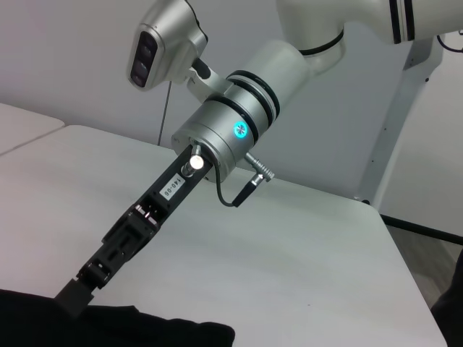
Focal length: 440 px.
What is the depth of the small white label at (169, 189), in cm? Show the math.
Real size ≈ 2.2 cm
Edge pixels: (163, 197), (181, 176)
Size in pixels = √((181 - 163)² + (197 - 176)²) = 28 px
Depth = focal length · real size / size in pixels = 440 · 2.2 / 28 = 34.6 cm
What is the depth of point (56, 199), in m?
0.53
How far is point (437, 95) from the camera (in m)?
2.32
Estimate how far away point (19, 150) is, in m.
0.64
